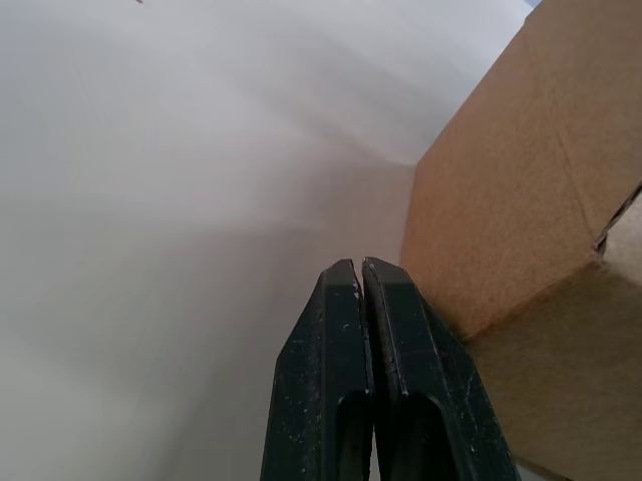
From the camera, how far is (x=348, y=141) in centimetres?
15.3

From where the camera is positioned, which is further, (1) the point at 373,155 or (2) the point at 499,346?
(1) the point at 373,155

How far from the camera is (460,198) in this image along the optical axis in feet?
0.32

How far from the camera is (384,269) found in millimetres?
80

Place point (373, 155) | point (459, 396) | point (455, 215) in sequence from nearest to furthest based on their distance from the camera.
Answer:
point (459, 396), point (455, 215), point (373, 155)

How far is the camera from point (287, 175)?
0.13 m

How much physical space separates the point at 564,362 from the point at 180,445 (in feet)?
0.24

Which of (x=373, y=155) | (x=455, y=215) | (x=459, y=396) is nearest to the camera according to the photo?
(x=459, y=396)

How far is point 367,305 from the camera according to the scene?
0.253 feet

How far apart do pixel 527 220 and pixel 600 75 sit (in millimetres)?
29

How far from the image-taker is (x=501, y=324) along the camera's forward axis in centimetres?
6.4

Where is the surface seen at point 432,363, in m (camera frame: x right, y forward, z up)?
(0.017, 0.060, -0.019)

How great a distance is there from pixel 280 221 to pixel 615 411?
0.09 m

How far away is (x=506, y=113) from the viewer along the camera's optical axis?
9.4 centimetres

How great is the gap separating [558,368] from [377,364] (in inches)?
1.23

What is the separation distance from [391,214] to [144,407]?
0.307 ft

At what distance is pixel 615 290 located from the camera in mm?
53

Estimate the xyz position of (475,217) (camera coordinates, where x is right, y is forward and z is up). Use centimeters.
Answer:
(3.3, 8.4, 0.4)

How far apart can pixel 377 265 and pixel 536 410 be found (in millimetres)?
42

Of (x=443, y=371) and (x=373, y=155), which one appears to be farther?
(x=373, y=155)

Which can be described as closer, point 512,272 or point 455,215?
point 512,272

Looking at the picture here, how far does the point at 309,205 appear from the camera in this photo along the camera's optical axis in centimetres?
12.6

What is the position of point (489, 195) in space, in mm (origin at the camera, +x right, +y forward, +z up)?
(36, 83, 9)
